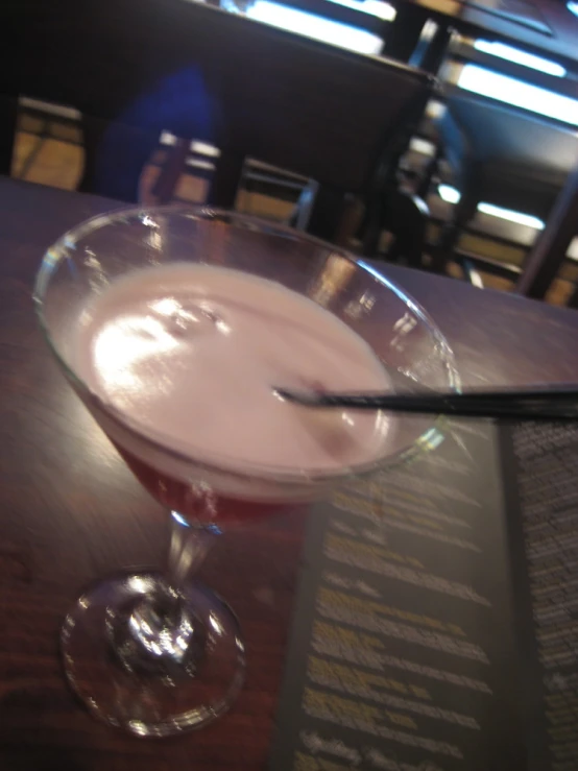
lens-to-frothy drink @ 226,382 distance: 32.3 centimetres
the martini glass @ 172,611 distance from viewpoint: 36.9 centimetres
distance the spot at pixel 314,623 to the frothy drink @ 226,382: 8.2 centimetres
